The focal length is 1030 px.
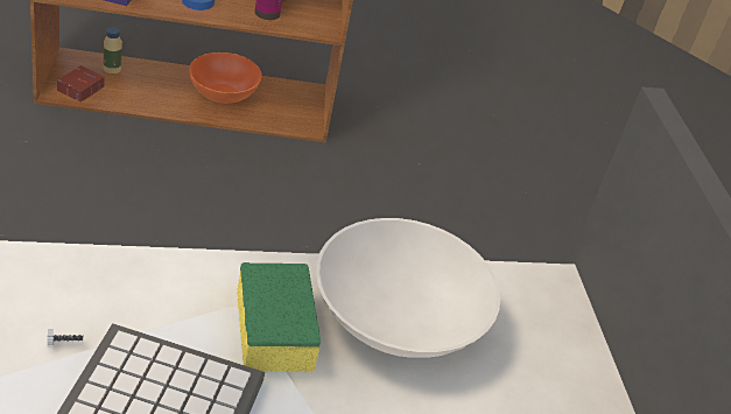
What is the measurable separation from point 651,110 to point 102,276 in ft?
1.586

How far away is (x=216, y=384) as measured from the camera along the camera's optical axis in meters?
0.788

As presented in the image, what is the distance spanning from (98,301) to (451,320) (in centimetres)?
30.3

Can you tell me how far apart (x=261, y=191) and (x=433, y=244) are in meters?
1.287

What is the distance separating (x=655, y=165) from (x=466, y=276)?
0.618 feet

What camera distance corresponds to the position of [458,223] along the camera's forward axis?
222.5cm

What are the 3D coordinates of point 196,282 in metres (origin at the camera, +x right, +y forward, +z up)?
(-0.147, 0.889, -0.066)

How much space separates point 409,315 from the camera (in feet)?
2.953

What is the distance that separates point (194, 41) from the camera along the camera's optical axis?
2.588m

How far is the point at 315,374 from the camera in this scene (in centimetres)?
83.6

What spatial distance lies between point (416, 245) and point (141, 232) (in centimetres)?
119.7

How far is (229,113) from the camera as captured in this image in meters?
2.368

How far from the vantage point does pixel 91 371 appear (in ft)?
2.554

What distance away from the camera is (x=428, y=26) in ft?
9.347

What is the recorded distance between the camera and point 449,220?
2.226 m

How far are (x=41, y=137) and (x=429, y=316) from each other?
4.987 feet

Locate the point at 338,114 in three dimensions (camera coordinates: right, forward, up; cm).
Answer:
(-6.4, 245.3, 22.0)

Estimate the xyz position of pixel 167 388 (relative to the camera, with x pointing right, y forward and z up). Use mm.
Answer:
(-150, 776, -138)
